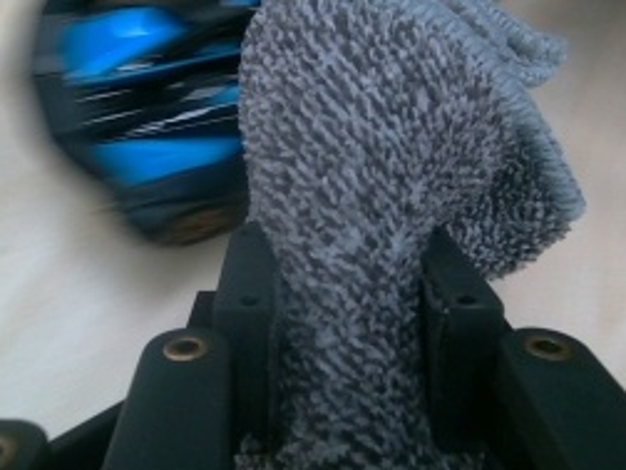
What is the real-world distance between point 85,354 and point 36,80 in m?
0.067

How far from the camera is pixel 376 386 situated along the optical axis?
0.250 feet

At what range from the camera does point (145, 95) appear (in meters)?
0.133

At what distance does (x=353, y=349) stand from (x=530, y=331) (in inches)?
0.94

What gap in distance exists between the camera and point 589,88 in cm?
22.2

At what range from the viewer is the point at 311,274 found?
0.266ft

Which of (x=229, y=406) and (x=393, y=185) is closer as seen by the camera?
(x=229, y=406)

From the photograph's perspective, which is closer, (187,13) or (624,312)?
(187,13)

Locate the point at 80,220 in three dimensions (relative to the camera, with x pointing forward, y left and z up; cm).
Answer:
(14.6, 6.4, 0.4)

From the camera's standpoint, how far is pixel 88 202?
148 millimetres

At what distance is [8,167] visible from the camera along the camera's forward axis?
14.5 cm

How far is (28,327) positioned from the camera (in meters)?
0.132

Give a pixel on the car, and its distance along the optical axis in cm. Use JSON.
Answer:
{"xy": [140, 142], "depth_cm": 12.8}

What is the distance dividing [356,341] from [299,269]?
0.014 m

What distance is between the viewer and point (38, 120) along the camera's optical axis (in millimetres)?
121

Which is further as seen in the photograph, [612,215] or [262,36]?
[612,215]

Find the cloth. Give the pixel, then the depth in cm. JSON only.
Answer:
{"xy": [378, 180], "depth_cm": 8.1}

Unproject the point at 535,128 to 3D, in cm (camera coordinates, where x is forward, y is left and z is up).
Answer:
(9.3, -3.8, 1.8)
